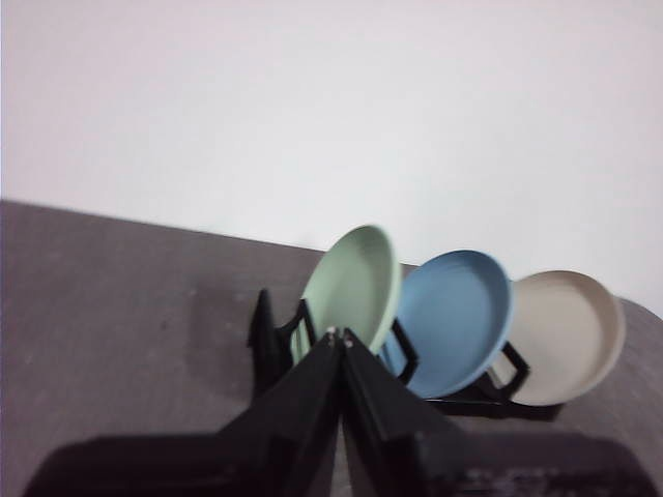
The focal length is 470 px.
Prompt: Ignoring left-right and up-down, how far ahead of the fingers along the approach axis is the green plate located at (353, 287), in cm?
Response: 37.4 centimetres.

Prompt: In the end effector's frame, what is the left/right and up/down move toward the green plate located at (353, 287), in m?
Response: You'd move 0.017 metres right and 0.158 metres down.

